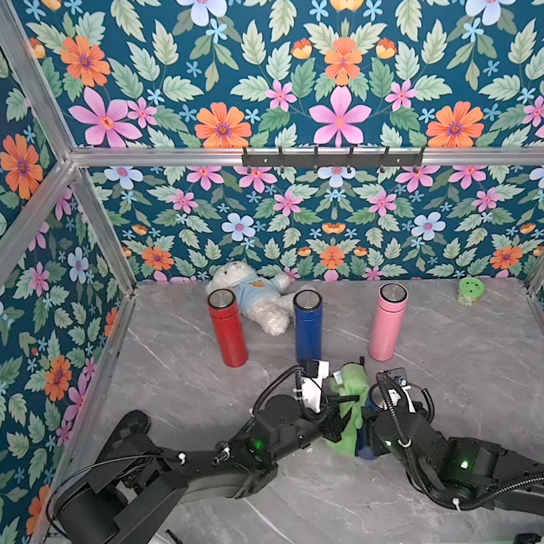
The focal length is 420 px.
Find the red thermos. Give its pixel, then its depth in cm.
(225, 310), 89.0 cm
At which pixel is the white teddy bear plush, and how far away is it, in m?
(263, 300), 1.078 m
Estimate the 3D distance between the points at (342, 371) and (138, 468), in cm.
44.2
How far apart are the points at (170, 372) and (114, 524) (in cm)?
62.0
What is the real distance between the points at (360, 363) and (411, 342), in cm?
26.0
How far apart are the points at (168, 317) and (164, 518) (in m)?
0.765
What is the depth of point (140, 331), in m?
1.128
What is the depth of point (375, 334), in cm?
99.5
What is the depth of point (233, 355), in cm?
103.8
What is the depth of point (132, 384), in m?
1.031
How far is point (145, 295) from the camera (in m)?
1.217
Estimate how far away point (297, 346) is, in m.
1.014
